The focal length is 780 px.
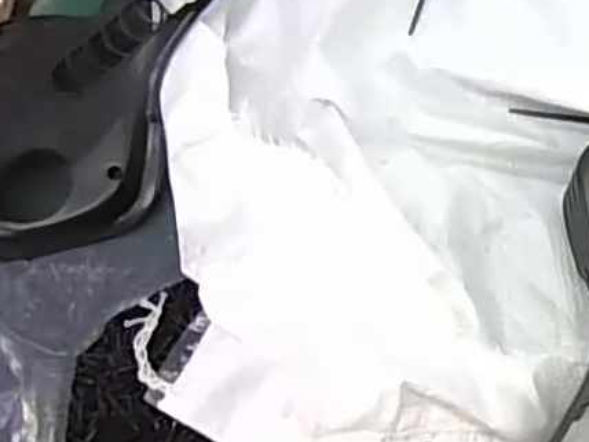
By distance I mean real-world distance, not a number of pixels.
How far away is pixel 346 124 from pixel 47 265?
177 mm

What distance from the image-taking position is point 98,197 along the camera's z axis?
46.3 centimetres

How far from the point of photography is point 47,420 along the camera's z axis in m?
0.404

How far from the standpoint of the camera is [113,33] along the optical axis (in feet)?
1.615

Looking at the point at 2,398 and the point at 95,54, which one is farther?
the point at 95,54

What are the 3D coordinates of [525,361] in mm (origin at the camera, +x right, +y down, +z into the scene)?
(120, 72, 401)

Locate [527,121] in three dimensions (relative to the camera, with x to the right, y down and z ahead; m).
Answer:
(0.145, -0.061, 0.465)

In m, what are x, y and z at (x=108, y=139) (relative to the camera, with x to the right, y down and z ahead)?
(-0.105, -0.049, 0.471)

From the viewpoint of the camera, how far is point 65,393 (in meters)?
0.409

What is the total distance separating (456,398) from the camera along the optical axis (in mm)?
371

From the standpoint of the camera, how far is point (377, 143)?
0.455 m

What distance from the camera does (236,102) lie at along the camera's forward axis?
0.457 metres

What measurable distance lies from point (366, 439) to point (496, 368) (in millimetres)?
81

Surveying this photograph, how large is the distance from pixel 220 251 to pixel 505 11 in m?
0.238

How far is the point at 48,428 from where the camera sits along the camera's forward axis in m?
0.403

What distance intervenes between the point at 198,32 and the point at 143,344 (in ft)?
0.618

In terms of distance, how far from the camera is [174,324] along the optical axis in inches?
16.52

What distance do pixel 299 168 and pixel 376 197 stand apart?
0.049 meters

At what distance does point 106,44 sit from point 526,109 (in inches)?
10.35
